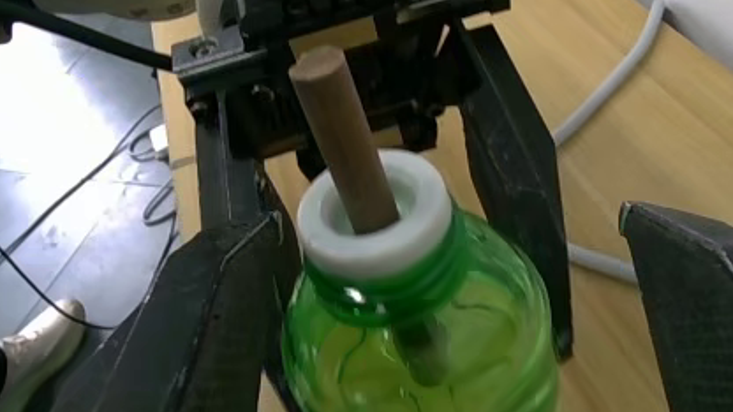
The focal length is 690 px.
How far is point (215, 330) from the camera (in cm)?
7.1
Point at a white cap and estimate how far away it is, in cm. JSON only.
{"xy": [385, 254], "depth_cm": 9.5}
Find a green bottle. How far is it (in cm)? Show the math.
Position in the image: (416, 344)
Opposite edges: (284, 331), (548, 331)
Span in the image = 548 - 284 = 264 px
Physical span ≈ 4.2 cm
Depth = focal length × physical span / span in the image = 690 × 4.2 / 264 = 11.0 cm
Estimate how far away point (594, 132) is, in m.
0.341
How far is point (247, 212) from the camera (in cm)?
13.8
